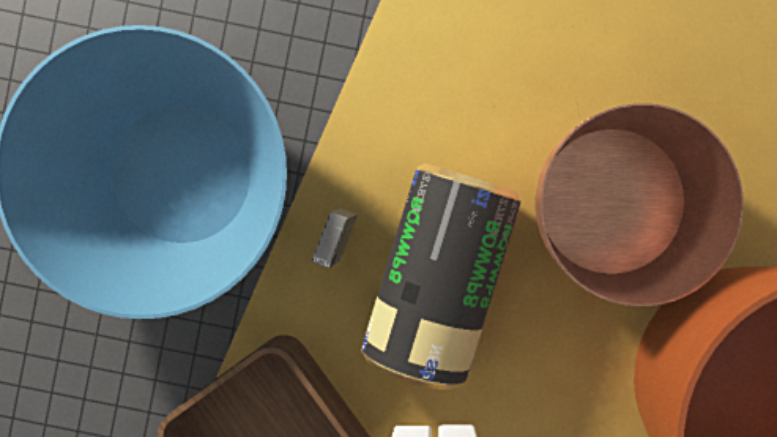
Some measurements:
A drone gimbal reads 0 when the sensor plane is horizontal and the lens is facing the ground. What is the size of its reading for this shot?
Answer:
5°
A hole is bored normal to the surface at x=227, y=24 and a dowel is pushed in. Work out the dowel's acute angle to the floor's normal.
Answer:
0°
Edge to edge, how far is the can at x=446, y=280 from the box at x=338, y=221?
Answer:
2.9 centimeters
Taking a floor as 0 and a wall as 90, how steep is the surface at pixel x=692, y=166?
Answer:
81°
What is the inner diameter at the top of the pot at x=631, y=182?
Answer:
10.7 centimeters
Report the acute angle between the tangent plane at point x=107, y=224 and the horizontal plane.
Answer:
56°
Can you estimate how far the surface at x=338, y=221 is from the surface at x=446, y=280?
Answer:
7.2 centimeters
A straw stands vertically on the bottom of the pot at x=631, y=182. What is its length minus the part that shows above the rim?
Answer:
7.5 centimeters
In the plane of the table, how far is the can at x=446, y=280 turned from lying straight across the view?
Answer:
73°
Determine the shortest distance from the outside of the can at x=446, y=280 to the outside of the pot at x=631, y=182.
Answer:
0.8 centimeters
